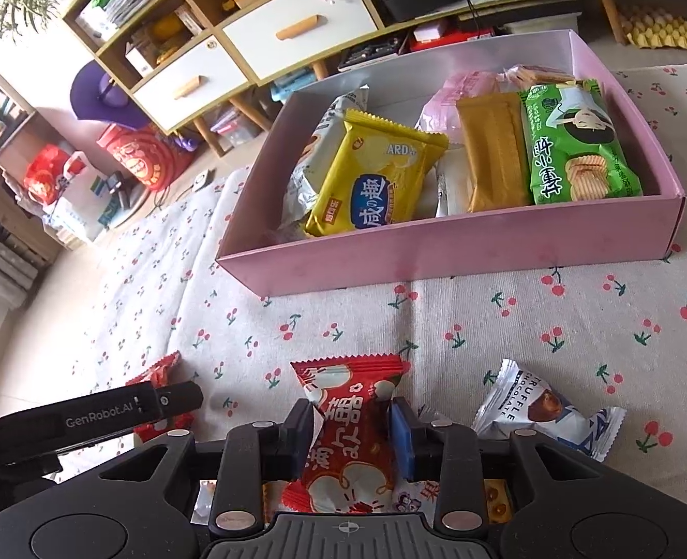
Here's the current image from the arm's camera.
What depth would a depth sensor at the camera report for point column 19, row 273 in cm? Round it. Leave out the unit. Answer: 174
Between point column 678, row 246 and point column 652, row 226, how far is it in cm? Round it. Leave out the unit. Answer: 4
How much distance separates the camera from point column 20, row 300 in cm? Round it. Leave out the unit. Answer: 175
Please estimate how far point column 19, row 273 lies from point column 125, row 373. Use cm. Round it. Leave out the unit. Answer: 230
Point column 678, row 246 or point column 67, row 202, farther from camera? Answer: point column 67, row 202
